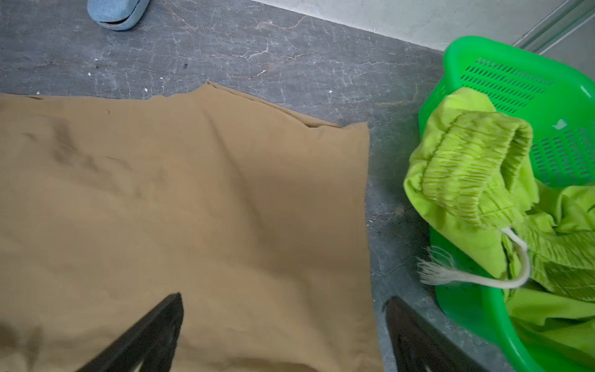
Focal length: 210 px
Q: Please tell me the depth of the lime green shorts near (476,180) as seen from the camera. Measure in inches.
A: 6.7
Q: gripper-frame offset to the bright green perforated basket near (515,73), in inches?
A: 13.5 right, 3.5 up, 10.9 forward
Q: For alignment with the lime green shorts near (476,180), how should the TCP move sideways and vertically in the tool frame, in inches?
A: 6.2 right, 0.6 up
